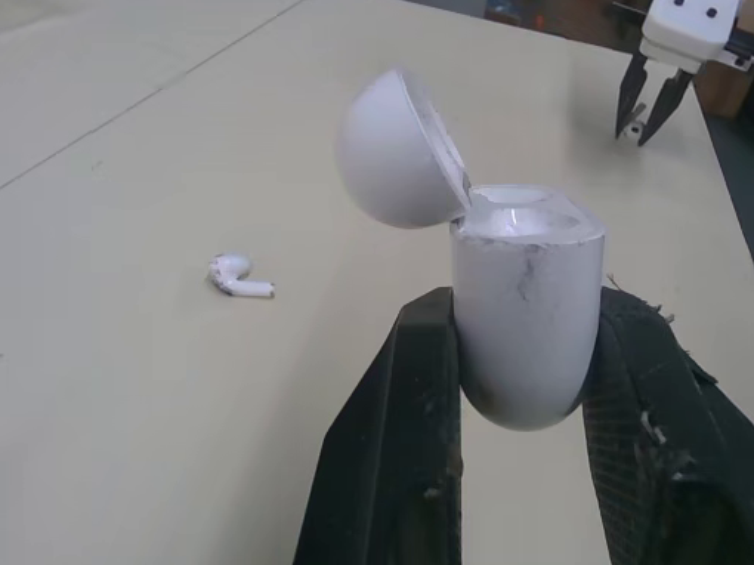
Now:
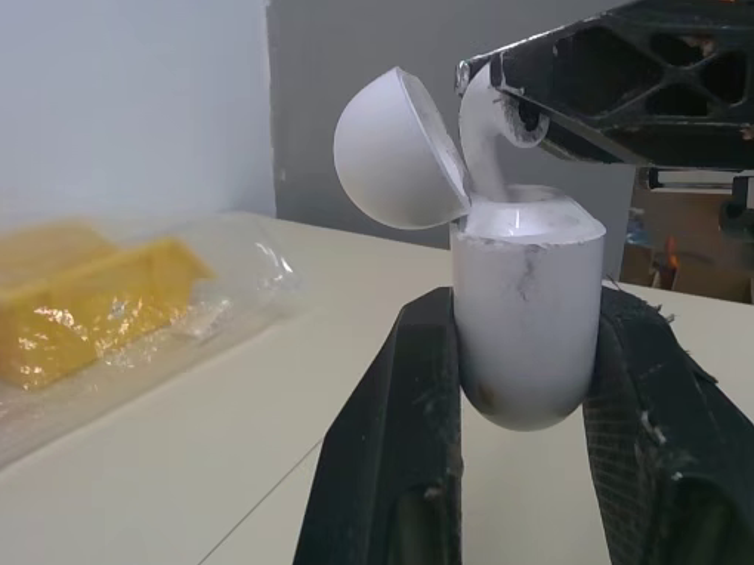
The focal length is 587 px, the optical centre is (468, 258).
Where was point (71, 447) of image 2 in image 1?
out of view
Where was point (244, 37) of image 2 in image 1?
out of view
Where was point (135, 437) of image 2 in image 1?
out of view
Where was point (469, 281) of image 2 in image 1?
moved
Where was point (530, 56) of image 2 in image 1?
moved
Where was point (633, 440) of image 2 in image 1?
on the gripper
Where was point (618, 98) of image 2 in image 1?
moved
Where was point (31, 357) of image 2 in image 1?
out of view
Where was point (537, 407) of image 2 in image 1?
on the gripper
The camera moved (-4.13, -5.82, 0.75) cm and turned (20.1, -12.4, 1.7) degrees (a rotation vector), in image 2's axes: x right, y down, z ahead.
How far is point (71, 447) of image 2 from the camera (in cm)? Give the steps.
Match in image 1: out of view, so can't triangulate
Depth by eye ≈ 35.3 cm
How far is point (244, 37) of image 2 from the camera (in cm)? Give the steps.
Match in image 1: out of view, so can't triangulate
Depth by eye ≈ 80.3 cm
